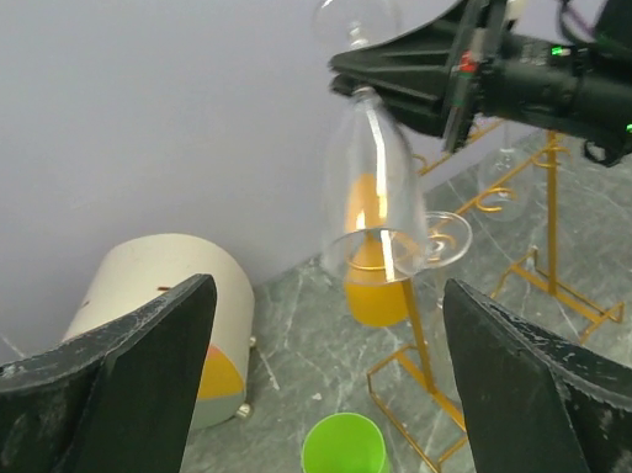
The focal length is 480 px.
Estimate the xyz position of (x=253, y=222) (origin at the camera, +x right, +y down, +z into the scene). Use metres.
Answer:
(-0.108, -0.025, 0.839)

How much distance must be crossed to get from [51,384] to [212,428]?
2.329 feet

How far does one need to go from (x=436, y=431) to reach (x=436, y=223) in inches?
13.60

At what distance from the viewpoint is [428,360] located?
57.7cm

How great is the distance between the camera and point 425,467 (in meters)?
0.602

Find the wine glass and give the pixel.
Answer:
[371,192]

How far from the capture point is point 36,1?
543mm

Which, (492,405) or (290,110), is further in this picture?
(290,110)

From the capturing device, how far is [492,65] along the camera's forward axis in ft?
0.949

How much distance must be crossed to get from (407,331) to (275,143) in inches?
14.37

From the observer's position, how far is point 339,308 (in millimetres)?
825

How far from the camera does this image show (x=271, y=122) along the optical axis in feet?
2.474

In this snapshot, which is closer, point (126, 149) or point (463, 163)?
point (126, 149)

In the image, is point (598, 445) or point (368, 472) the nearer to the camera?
point (598, 445)

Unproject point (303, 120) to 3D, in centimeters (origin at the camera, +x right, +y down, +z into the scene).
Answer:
(-1.9, -18.8, 77.6)

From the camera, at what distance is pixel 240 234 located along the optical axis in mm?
840

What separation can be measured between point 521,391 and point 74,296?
0.787 metres

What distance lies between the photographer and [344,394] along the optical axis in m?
0.704
